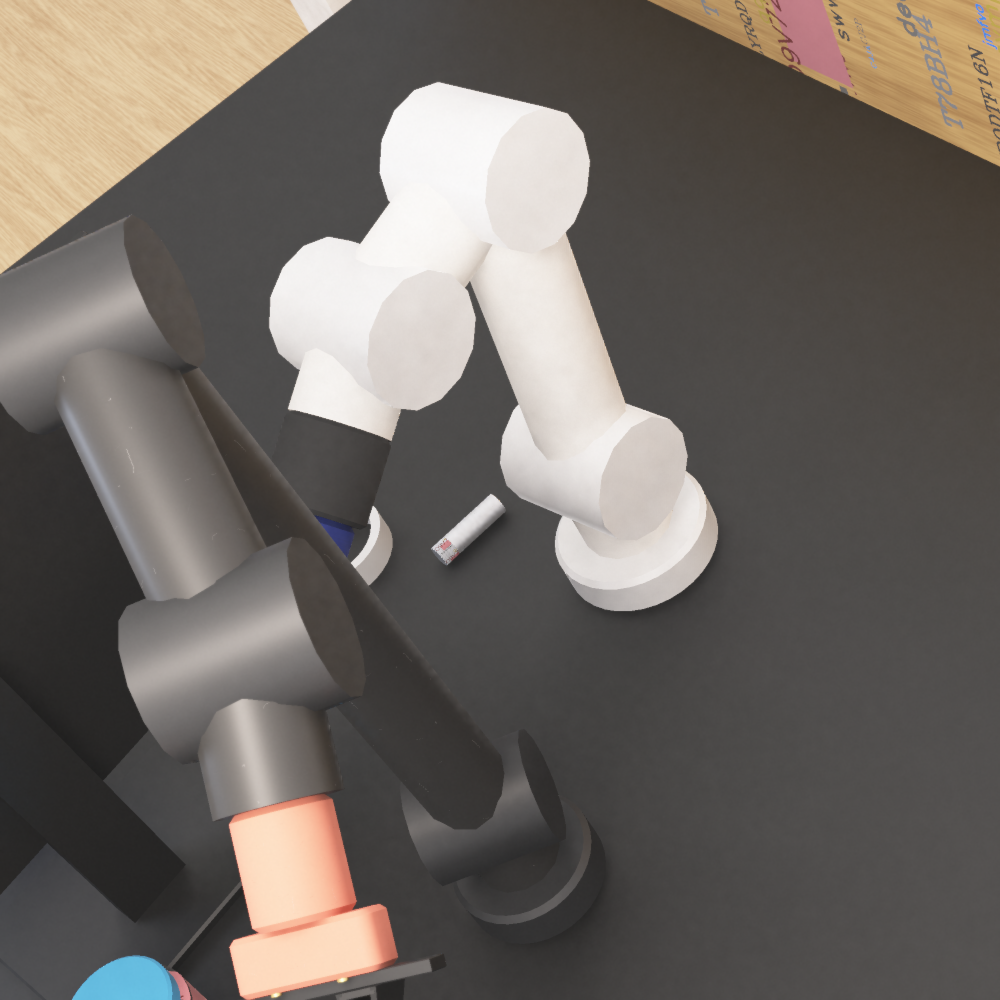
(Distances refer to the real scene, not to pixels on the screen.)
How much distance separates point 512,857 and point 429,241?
39.3cm

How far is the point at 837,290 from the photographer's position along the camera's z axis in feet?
5.271

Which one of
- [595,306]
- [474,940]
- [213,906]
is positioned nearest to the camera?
[474,940]

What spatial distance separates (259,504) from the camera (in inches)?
40.06

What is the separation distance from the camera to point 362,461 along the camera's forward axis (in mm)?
1262

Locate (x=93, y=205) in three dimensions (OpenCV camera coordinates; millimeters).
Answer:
(-436, -316, 2146)

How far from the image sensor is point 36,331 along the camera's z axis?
90.4cm

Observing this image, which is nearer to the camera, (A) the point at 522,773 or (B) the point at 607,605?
(A) the point at 522,773

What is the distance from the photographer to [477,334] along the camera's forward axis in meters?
1.751

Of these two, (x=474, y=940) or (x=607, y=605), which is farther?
(x=607, y=605)

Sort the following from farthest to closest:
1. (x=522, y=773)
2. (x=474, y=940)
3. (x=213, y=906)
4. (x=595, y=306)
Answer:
(x=595, y=306), (x=213, y=906), (x=474, y=940), (x=522, y=773)

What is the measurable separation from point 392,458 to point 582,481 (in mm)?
340

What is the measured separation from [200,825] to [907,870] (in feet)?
1.767

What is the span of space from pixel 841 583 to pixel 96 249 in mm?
683

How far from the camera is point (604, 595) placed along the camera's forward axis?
1.465m

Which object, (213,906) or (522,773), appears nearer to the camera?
(522,773)

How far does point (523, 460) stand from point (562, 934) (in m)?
0.333

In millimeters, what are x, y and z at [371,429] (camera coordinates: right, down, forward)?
(-81, -45, 1263)

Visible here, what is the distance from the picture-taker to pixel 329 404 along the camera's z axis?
4.122ft

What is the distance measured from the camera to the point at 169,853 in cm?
146.2

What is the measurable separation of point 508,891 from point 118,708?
0.316 meters

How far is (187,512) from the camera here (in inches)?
34.69

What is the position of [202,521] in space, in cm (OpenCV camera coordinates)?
(-13.1, 0.9, 88.1)
